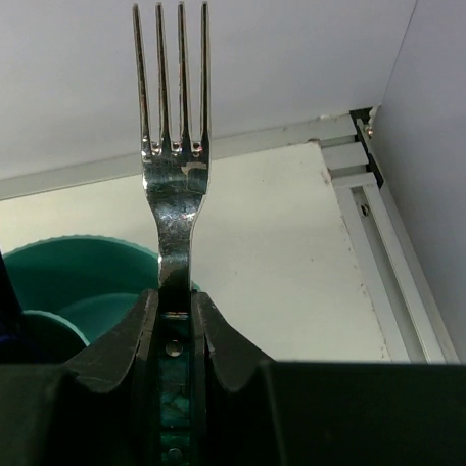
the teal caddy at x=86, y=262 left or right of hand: left
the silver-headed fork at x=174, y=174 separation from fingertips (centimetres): 5
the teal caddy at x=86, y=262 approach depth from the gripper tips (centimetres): 5
